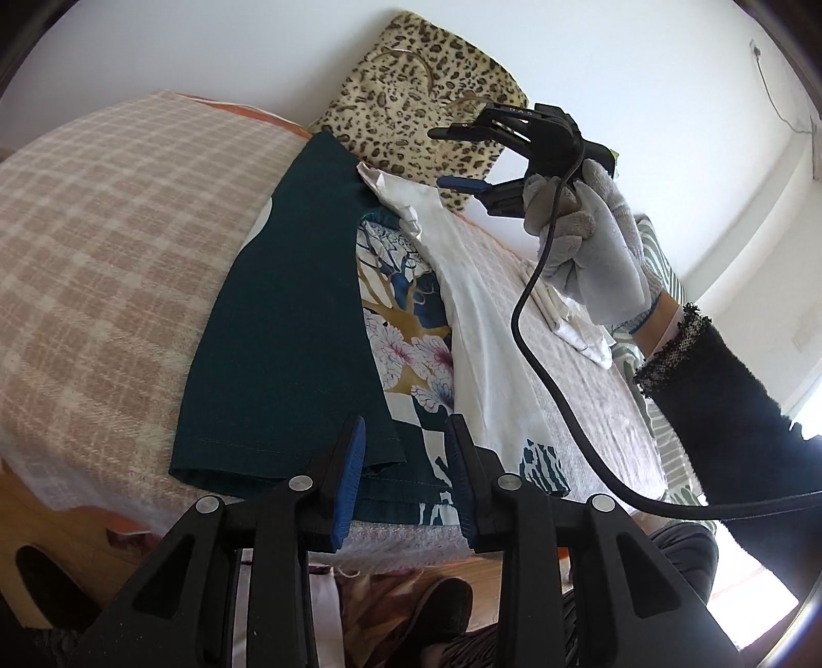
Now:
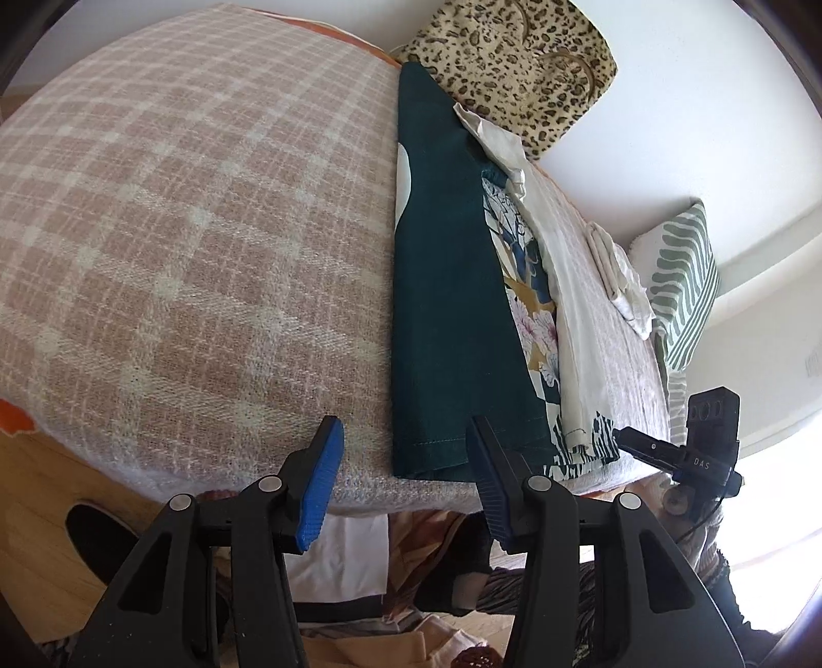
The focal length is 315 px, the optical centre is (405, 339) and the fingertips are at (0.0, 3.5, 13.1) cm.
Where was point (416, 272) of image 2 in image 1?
[240, 295]
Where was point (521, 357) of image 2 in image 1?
[374, 376]
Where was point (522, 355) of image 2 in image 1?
[376, 375]
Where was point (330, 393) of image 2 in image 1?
[132, 391]
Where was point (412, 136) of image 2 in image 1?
[287, 187]
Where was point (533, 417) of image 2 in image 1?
[381, 438]
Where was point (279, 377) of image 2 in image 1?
[96, 373]
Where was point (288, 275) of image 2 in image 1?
[126, 299]
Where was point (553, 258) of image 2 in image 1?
[452, 287]
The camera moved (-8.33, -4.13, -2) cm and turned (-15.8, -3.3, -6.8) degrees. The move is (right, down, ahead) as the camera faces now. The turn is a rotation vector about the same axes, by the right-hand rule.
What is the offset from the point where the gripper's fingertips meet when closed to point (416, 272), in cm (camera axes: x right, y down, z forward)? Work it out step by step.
Same point in image 1: (240, 295)
Lens distortion: too large to triangulate
Depth: about 16.9 cm
Right of the camera = (x - centre x) * depth / focal length = (416 - 405) * 16.9 / 315 = 0.6 cm
Down from the camera = (y - centre y) * depth / focal length = (272 - 339) * 16.9 / 315 = -3.6 cm
Offset = (right, down, depth) - fingertips = (0.6, -3.6, 16.9) - (0.0, 3.5, 13.1) = (0.6, -7.1, 3.8) cm
Between the fingers? no
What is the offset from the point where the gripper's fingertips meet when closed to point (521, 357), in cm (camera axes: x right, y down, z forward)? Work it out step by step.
Same point in image 1: (374, 376)
Lens distortion: small
With the camera's turn undone = (374, 376) rotated by (15.8, 3.3, 6.8) degrees = (393, 286)
Shift in x = 393 - 521 = -128 px
Pixels from centre = 393 - 405 = -12 px
Depth = (focal length * move right - pixels from centre * move ahead) / shift = (315 * (-8.33) - (-12) * (-2)) / (-128) = (-2623.95 - 24) / (-128) = -2647.95 / (-128) = 20.7 cm
Right of the camera: about 8.0 cm
Down from the camera: about 1.2 cm
Offset = (right, down, depth) - fingertips = (8.0, 1.2, 20.7) - (0.0, 3.5, 13.1) = (8.0, -2.3, 7.6) cm
Between the fingers? no
